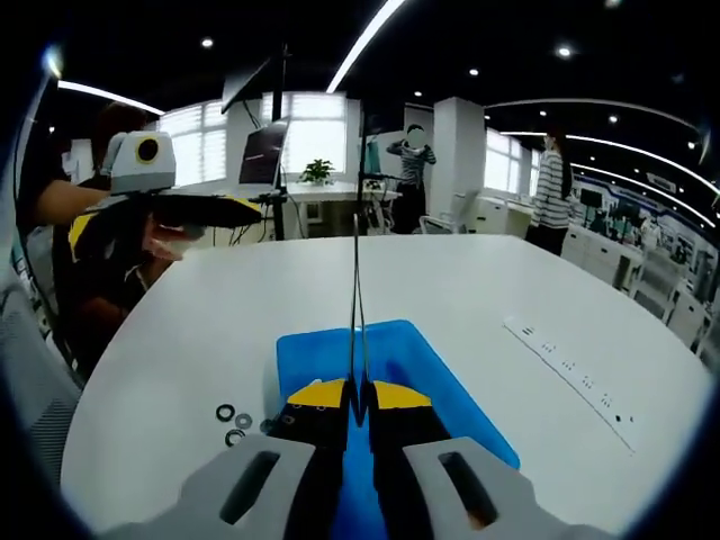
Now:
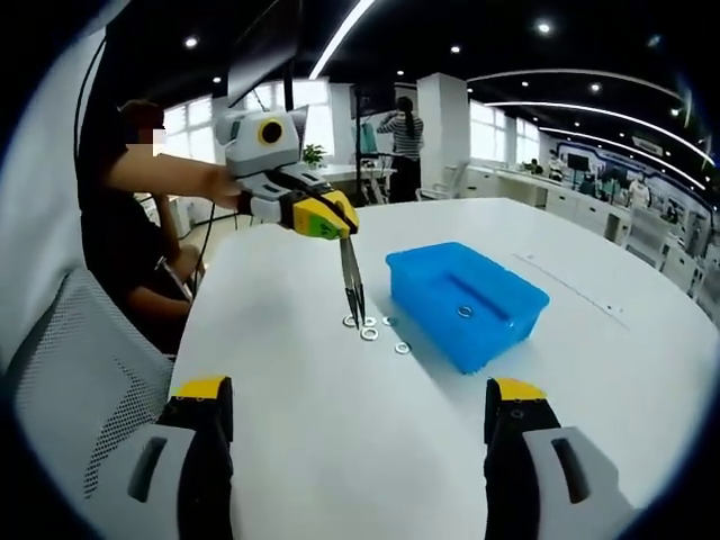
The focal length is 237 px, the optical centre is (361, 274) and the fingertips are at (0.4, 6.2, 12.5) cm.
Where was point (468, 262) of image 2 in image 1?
[416, 353]
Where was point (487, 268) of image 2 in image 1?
[437, 369]
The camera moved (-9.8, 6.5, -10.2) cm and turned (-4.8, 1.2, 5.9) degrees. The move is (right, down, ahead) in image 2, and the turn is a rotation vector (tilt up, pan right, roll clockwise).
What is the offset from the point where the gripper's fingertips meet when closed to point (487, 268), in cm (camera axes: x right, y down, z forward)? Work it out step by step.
In image 1: (437, 369)
Lens distortion: too large to triangulate
Estimated depth ≈ 27.4 cm
Right of the camera ≈ 16.1 cm
Down from the camera ≈ -0.8 cm
From the fingertips = (right, down, depth) - fingertips = (16.1, -0.8, 27.4) - (0.4, 6.2, 12.5) = (15.7, -7.0, 14.9) cm
Is that point where the fingertips would close? no
